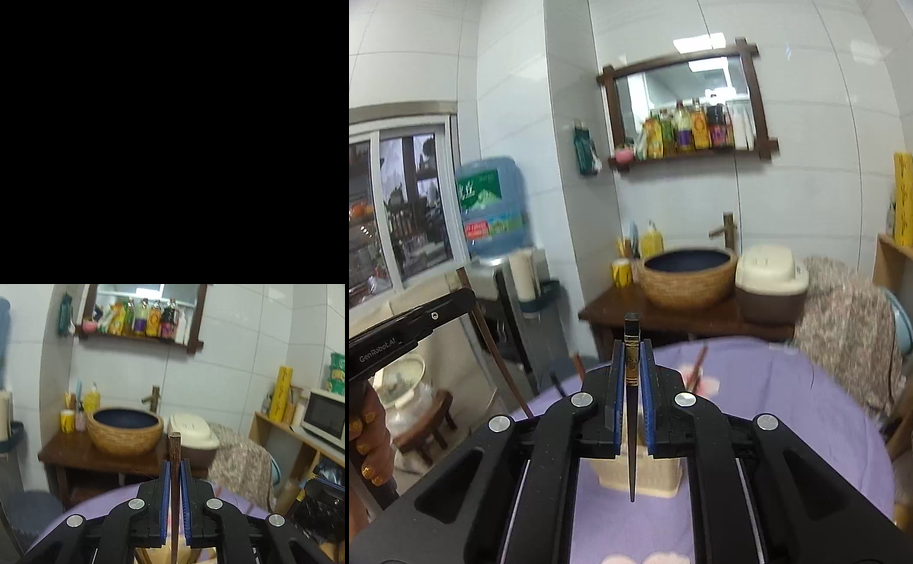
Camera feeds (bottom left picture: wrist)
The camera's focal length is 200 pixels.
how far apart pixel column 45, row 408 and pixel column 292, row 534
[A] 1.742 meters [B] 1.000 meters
[B]

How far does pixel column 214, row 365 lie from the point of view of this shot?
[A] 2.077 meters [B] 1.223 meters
[B]

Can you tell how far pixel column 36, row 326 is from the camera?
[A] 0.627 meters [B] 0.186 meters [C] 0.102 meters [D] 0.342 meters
[A]

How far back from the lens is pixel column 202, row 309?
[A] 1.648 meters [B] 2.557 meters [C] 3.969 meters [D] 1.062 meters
[D]

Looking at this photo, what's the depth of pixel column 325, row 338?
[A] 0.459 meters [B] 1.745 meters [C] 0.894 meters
[C]

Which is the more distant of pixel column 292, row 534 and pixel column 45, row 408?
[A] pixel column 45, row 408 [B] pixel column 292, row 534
[A]

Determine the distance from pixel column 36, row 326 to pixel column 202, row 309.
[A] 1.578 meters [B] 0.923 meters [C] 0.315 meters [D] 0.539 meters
[B]

